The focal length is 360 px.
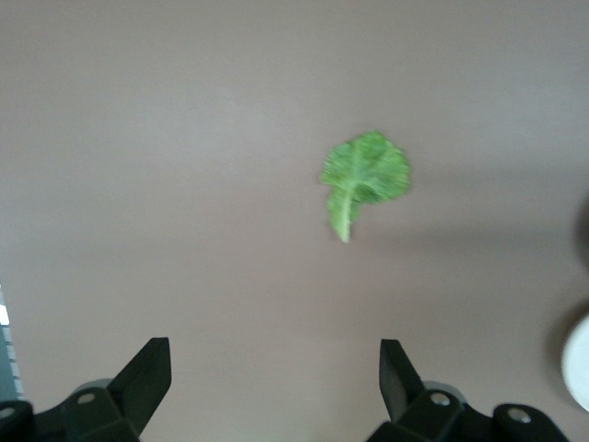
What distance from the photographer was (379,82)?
53.3cm

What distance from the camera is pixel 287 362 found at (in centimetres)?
65.1

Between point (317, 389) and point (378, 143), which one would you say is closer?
point (378, 143)

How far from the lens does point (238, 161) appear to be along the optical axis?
58.4 centimetres

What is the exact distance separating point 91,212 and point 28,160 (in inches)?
5.61

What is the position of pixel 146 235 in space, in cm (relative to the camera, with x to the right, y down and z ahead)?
(-26.8, 1.8, 63.2)

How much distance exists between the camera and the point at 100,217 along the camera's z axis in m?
0.636

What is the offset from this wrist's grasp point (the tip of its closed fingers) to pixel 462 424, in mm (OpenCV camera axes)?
(56, -7, -66)

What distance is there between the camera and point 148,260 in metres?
0.642

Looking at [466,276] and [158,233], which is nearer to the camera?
[466,276]

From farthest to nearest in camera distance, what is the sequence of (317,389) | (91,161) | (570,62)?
(317,389), (91,161), (570,62)

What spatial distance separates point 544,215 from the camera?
1.786ft

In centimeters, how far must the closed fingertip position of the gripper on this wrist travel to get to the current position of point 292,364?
52.3

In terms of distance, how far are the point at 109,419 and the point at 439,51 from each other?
578mm

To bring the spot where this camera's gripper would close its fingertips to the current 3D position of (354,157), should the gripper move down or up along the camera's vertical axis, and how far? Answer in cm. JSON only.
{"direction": "up", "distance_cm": 16.7}

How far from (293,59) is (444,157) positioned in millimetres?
277

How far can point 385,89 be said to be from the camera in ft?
1.754

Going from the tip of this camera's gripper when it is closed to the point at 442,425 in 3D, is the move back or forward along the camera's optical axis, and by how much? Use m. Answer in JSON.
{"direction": "back", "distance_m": 0.070}

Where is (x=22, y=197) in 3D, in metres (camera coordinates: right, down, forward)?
(-0.503, -0.050, 0.647)

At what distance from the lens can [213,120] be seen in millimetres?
575

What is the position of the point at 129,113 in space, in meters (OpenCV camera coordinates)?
(-0.280, -0.185, 0.590)

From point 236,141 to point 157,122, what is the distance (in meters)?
0.137

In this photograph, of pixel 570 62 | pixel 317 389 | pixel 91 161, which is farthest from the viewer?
pixel 317 389

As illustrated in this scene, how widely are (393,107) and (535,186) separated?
24.7 cm

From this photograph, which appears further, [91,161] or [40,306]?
[40,306]

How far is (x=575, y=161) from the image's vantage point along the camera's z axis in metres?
0.523

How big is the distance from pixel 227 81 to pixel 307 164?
0.181m
